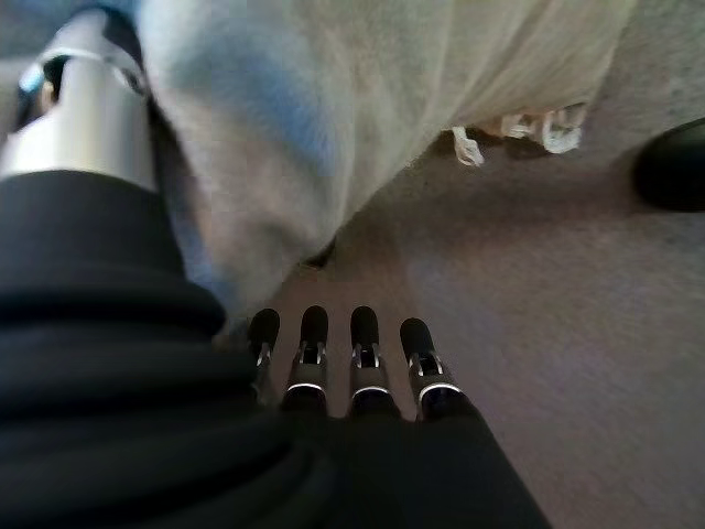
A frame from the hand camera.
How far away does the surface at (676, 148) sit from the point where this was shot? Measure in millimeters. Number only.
267
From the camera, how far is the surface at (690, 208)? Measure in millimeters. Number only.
281
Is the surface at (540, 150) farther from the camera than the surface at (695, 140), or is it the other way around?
surface at (540, 150)
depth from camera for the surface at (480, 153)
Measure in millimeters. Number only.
336
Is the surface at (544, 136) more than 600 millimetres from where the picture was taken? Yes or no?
No
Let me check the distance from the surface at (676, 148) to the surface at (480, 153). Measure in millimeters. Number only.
136
